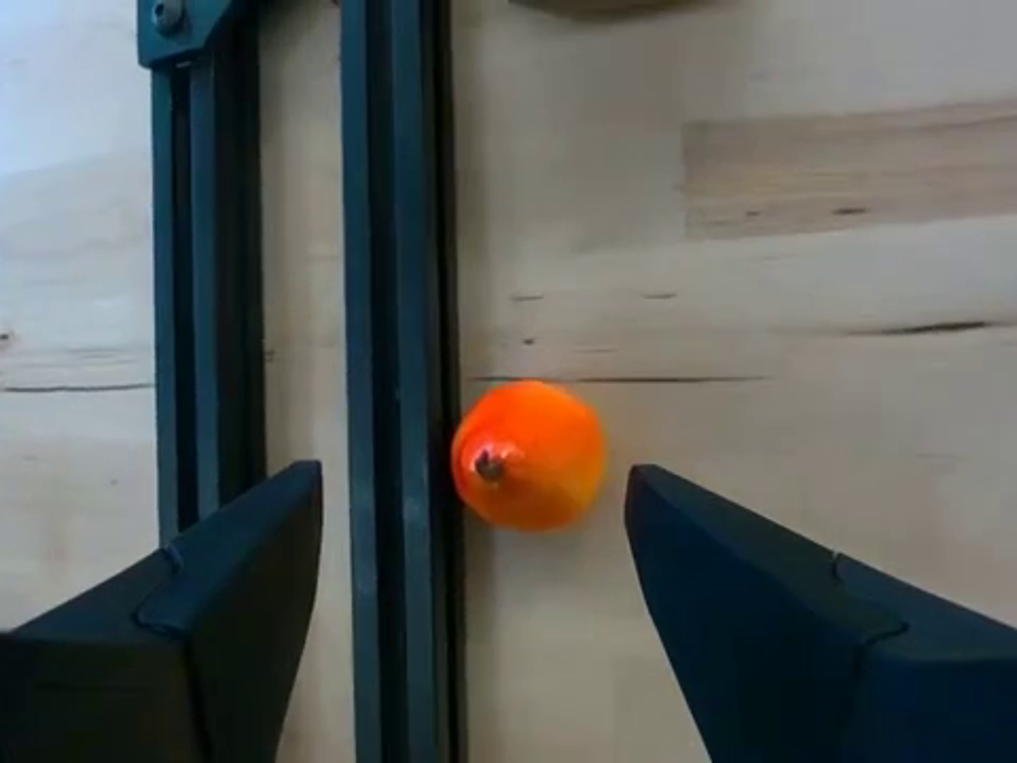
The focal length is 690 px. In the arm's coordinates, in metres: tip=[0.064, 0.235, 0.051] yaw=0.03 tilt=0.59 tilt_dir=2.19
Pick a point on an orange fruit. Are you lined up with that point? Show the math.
Orange fruit: pixel (528, 454)
Spot straight below the gripper: (507, 502)
Offset right in the image ≈ 0.004 m
Offset up in the image ≈ 0.009 m
Image right, in the arm's axes = (cos(yaw), sin(yaw)) = (cos(0.03), sin(0.03)) = (1.000, 0.030)
Image up, in the arm's axes = (-sin(yaw), cos(yaw)) = (-0.030, 1.000)
Move = offset right × image right + offset up × image up = 0.004 × (1.000, 0.030) + 0.009 × (-0.030, 1.000) = (0.004, 0.009) m
New position = tip + move = (0.064, 0.235) + (0.004, 0.009) = (0.068, 0.244) m
Distance to move = √(0.004² + 0.009²) = 0.010 m
Lined up (within 0.02 m)? 0.010 < 0.02, so yes
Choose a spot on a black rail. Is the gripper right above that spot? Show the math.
Black rail: pixel (390, 318)
Spot straight below the gripper: (507, 502)
Offset right in the image ≈ -0.028 m
Offset up in the image ≈ 0.040 m
Image right, in the arm's axes = (cos(yaw), sin(yaw)) = (cos(0.03), sin(0.03)) = (1.000, 0.030)
Image up, in the arm's axes = (-sin(yaw), cos(yaw)) = (-0.030, 1.000)
Move = offset right × image right + offset up × image up = -0.028 × (1.000, 0.030) + 0.040 × (-0.030, 1.000) = (-0.029, 0.039) m
New position = tip + move = (0.064, 0.235) + (-0.029, 0.039) = (0.035, 0.274) m
Distance to move = √((-0.029)² + 0.039²) = 0.049 m
Lined up (within 0.02 m)? 0.049 ≥ 0.02, so no
